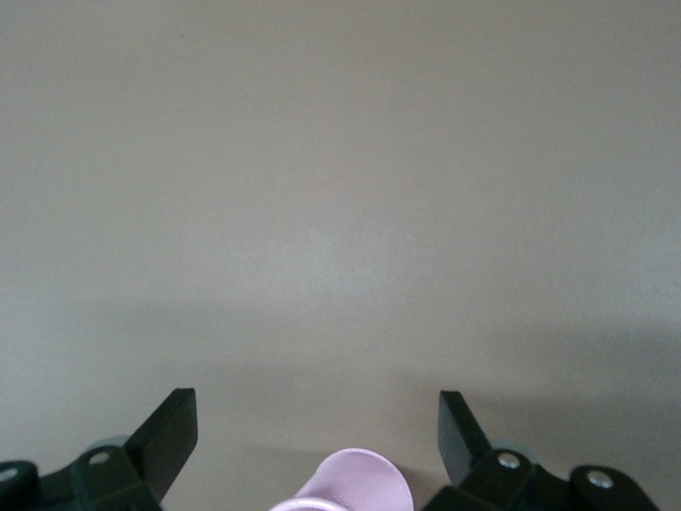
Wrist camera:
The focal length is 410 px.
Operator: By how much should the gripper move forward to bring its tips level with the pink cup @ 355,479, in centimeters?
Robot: Roughly 9.9 centimeters.
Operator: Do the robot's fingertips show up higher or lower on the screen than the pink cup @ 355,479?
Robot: Higher.
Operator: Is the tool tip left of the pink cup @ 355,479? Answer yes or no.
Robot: Yes.
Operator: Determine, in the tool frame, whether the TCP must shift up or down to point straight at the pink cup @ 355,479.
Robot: Down.
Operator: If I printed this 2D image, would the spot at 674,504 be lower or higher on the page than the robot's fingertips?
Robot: Lower.
